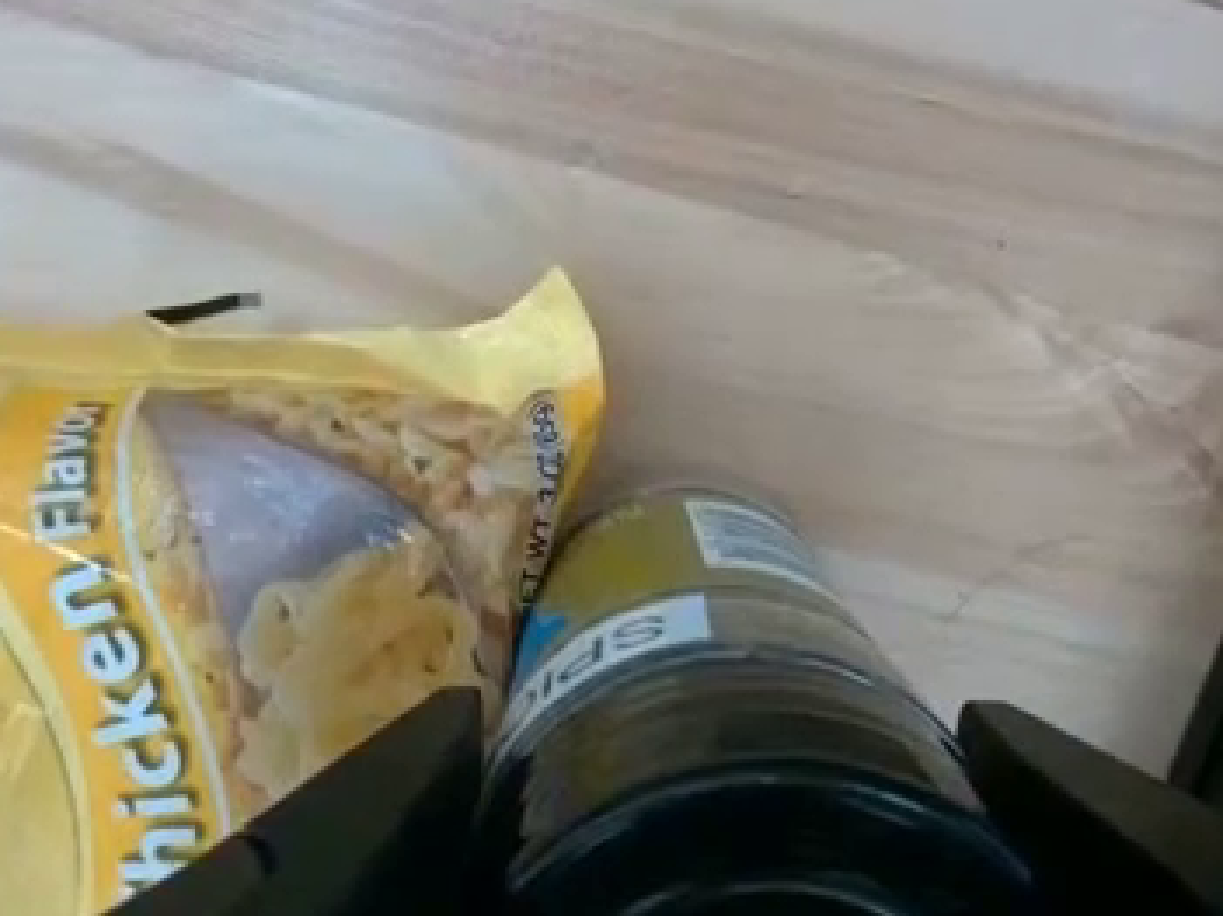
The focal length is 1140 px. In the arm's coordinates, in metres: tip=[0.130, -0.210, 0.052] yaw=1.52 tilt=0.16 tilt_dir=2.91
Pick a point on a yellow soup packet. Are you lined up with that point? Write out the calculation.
Yellow soup packet: pixel (29, 670)
Where the gripper would land: (730, 742)
Offset right in the picture ≈ -0.077 m
Offset up in the picture ≈ 0.000 m
Picture right, in the arm's axes = (cos(yaw), sin(yaw)) = (cos(1.52), sin(1.52)) = (0.051, 0.999)
Picture up, in the arm's axes = (-sin(yaw), cos(yaw)) = (-0.999, 0.051)
Move = offset right × picture right + offset up × picture up = -0.077 × (0.051, 0.999) + 0.000 × (-0.999, 0.051) = (-0.004, -0.077) m
Target = tip + move = (0.130, -0.210) + (-0.004, -0.077) = (0.126, -0.287) m
Distance to move = √((-0.004)² + (-0.077)²) = 0.077 m
Lined up (within 0.02 m)? 0.077 ≥ 0.02, so no
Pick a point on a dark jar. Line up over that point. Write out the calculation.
Dark jar: pixel (726, 809)
Where the gripper would land: (730, 742)
Offset right in the picture ≈ -0.006 m
Offset up in the picture ≈ 0.010 m, ignoring height (the point only appears below the landing spot because of the viewpoint)
Picture right, in the arm's axes = (cos(yaw), sin(yaw)) = (cos(1.52), sin(1.52)) = (0.051, 0.999)
Picture up, in the arm's axes = (-sin(yaw), cos(yaw)) = (-0.999, 0.051)
Move = offset right × picture right + offset up × picture up = -0.006 × (0.051, 0.999) + 0.010 × (-0.999, 0.051) = (-0.010, -0.005) m
Target = tip + move = (0.130, -0.210) + (-0.010, -0.005) = (0.120, -0.215) m
Distance to move = √((-0.010)² + (-0.005)²) = 0.011 m
Lined up before moving (within 0.02 m)? 0.011 < 0.02, so yes
